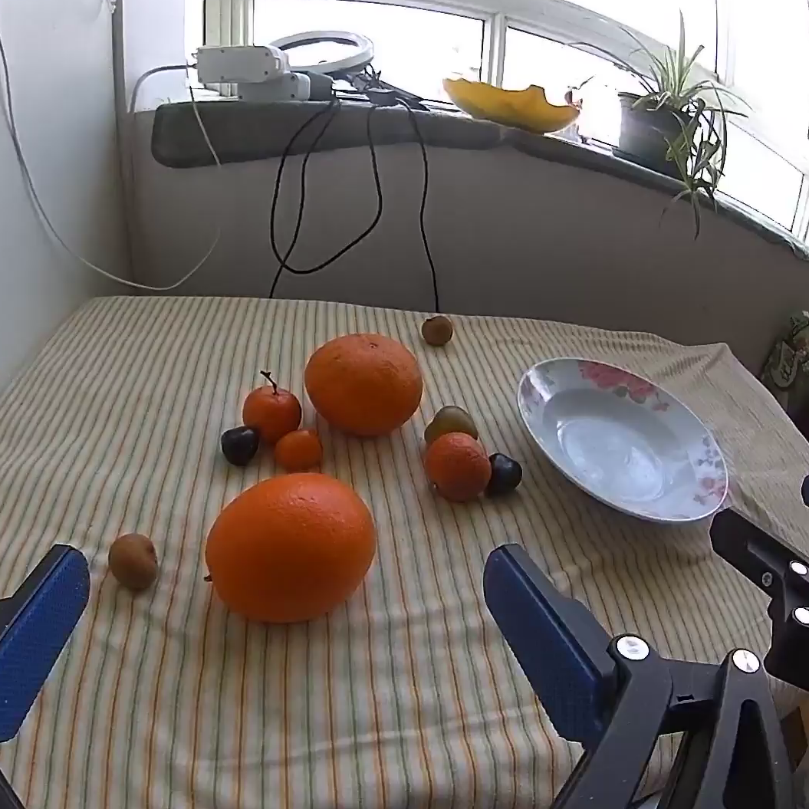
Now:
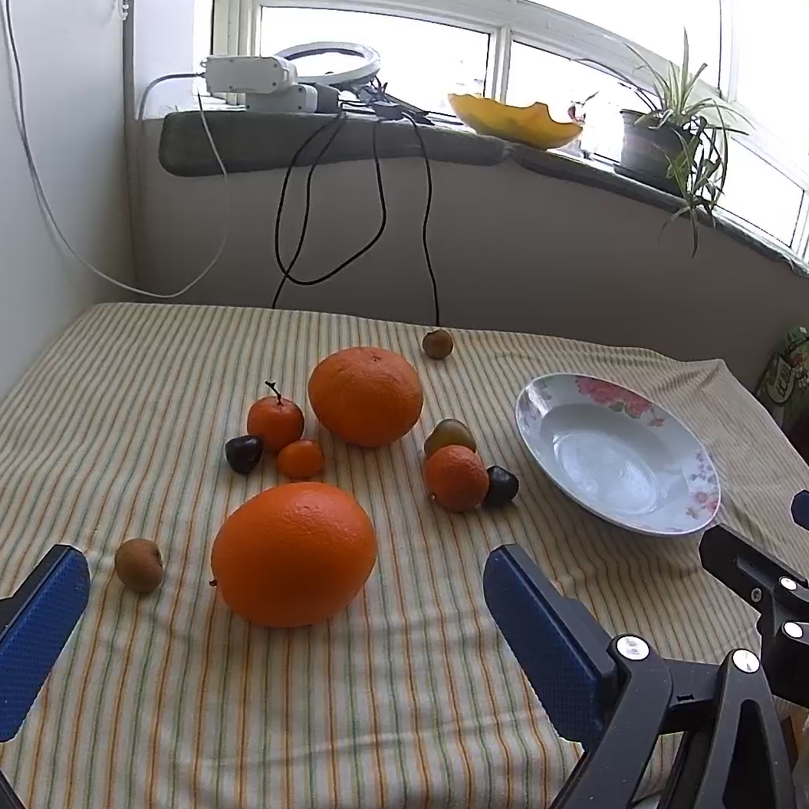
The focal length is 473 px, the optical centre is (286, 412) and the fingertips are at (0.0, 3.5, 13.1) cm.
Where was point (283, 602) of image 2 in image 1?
[281, 597]
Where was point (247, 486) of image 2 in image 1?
[243, 478]
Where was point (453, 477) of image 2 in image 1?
[454, 465]
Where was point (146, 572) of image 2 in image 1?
[140, 568]
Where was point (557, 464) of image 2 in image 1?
[561, 451]
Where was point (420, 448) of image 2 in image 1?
[421, 436]
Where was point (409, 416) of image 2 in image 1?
[408, 404]
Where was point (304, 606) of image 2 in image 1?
[302, 601]
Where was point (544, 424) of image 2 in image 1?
[546, 410]
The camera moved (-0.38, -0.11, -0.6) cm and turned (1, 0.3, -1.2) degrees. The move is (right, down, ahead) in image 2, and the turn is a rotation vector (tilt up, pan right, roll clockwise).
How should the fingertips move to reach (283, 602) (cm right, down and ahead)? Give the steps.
Same point in image 1: (281, 597)
Lens distortion: small
Corrected for the turn = (281, 597) rotated by (-1, -0.3, 1.2) degrees = (274, 606)
Disparity in x = 274 − 283 = -9 px, too small to triangulate
Depth by eye ≈ 18.1 cm
Right of the camera ≈ -0.1 cm
Down from the camera ≈ 7.7 cm
Offset = (right, down, depth) − fingertips = (-0.1, 7.7, 18.1) − (0.0, 3.5, 13.1) = (-0.1, 4.2, 5.0) cm
Between the fingers? no
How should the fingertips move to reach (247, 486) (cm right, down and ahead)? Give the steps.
Same point in image 1: (243, 478)
Lens distortion: small
Corrected for the turn = (243, 478) rotated by (-1, -0.3, 1.2) degrees = (239, 486)
Disparity in x = 239 − 247 = -8 px, too small to triangulate
Depth by eye ≈ 27.8 cm
Right of the camera = (x − centre x) × depth ÷ focal length = (247 − 286) × 27.8 ÷ 473 = -2.3 cm
Down from the camera = (y − centre y) × depth ÷ focal length = (486 − 412) × 27.8 ÷ 473 = 4.3 cm
Offset = (right, down, depth) − fingertips = (-2.3, 4.3, 27.8) − (0.0, 3.5, 13.1) = (-2.3, 0.8, 14.7) cm
Between the fingers? no
